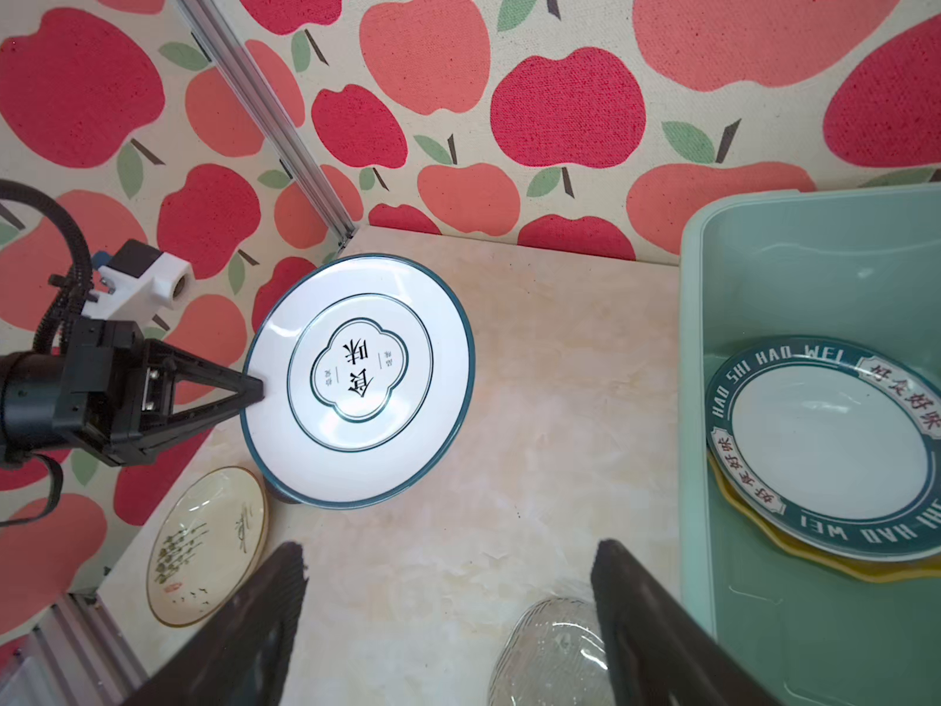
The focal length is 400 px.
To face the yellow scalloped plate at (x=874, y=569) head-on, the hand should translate 0.329 metres right and 0.198 metres down.
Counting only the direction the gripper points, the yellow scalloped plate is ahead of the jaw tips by 0.129 metres.
